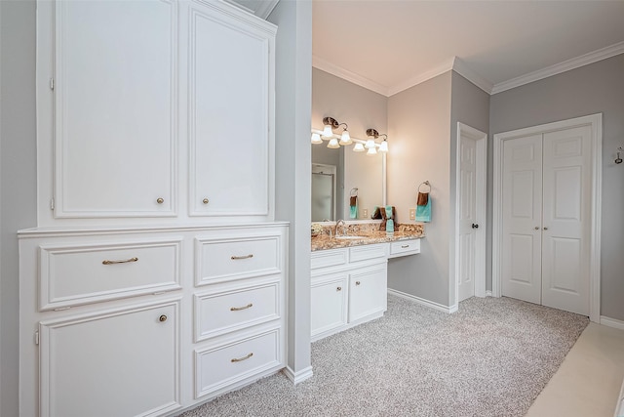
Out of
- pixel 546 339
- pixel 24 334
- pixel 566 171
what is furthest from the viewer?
pixel 566 171

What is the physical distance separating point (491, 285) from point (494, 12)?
9.77ft

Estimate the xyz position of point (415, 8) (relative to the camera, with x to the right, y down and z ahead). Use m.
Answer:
(0.81, -1.57, 2.04)

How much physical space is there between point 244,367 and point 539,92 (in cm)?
401

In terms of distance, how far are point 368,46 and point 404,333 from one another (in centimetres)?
270

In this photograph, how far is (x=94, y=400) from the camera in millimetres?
1179

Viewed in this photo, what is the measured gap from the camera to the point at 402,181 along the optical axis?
10.6 ft

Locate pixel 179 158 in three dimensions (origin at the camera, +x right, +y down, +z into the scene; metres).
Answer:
(-0.73, -0.28, 1.45)

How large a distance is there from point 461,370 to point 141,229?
7.16ft

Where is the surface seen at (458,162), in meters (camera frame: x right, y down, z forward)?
(1.62, -0.51, 2.87)

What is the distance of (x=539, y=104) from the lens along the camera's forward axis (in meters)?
2.95

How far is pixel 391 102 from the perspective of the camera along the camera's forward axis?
3.39 meters

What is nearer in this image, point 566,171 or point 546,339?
point 546,339

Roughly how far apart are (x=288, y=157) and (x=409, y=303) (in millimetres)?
2398

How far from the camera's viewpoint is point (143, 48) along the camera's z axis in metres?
1.35

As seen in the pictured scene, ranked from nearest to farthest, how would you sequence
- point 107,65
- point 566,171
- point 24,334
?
point 24,334 → point 107,65 → point 566,171

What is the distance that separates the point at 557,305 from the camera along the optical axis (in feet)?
9.52

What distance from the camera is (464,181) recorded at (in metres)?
3.16

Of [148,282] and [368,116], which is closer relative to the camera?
[148,282]

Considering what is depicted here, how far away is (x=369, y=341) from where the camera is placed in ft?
7.20

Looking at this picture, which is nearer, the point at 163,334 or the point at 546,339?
the point at 163,334

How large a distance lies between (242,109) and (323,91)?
1448 mm

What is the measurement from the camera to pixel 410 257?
3.15 m
